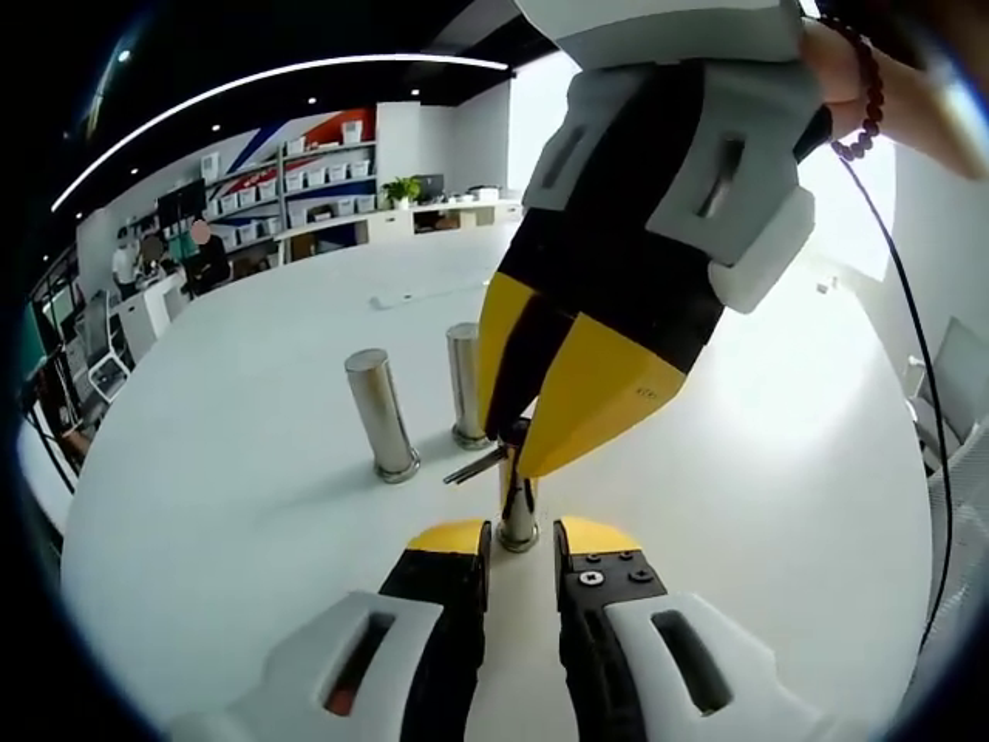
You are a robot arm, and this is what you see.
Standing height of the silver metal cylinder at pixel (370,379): 6.4 centimetres
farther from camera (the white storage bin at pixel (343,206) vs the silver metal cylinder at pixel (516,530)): the white storage bin
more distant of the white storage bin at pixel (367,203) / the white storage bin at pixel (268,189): the white storage bin at pixel (367,203)
